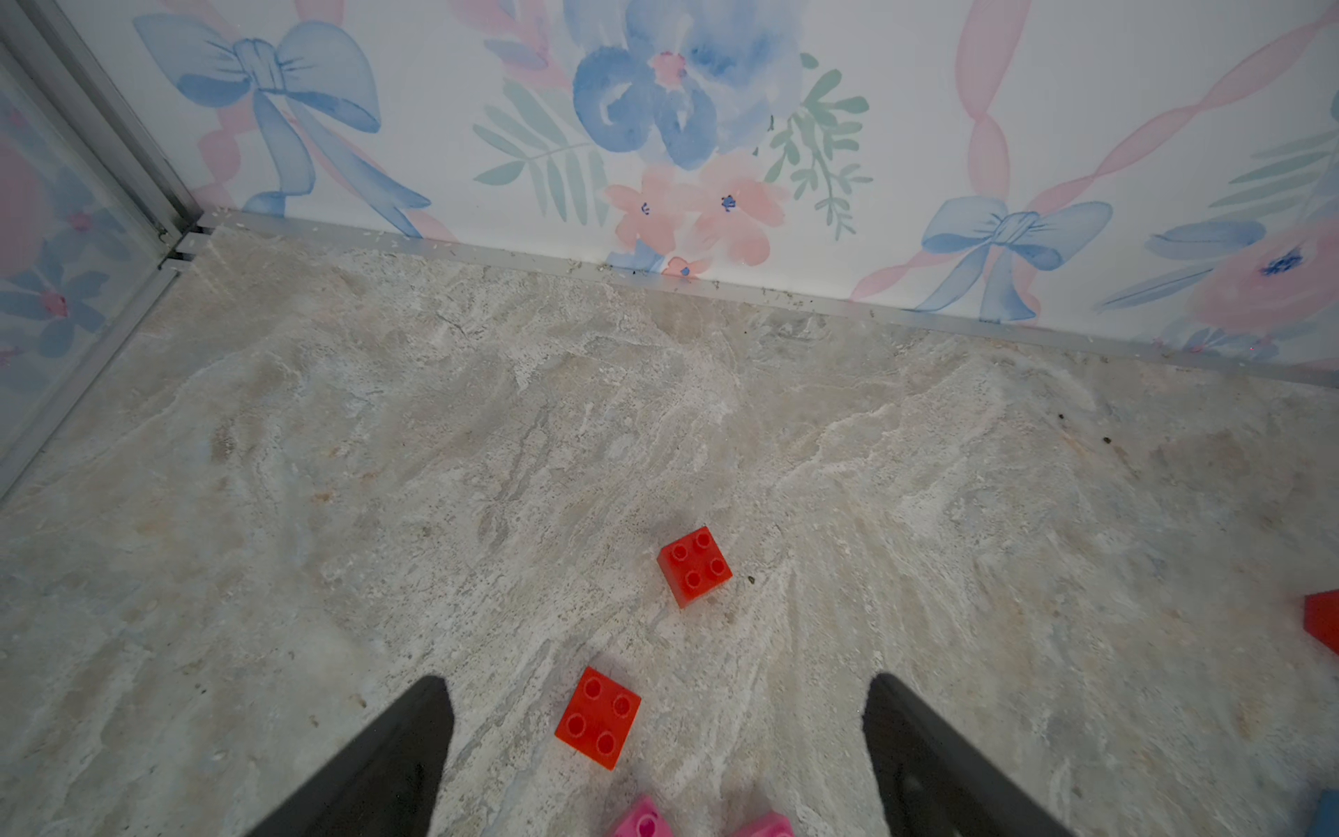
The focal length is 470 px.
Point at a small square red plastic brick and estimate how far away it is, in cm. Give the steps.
Location: (602, 710)
Opposite edges: (569, 703), (628, 732)
Apparent span = sqrt((628 - 569)^2 + (732 - 703)^2) = 66 px
True span: about 3.1 cm
Distance = focal length * true span / apparent span = 470 * 3.1 / 66 = 22.1 cm
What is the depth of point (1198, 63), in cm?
29.2
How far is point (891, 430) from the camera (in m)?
0.359
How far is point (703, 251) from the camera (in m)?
0.409
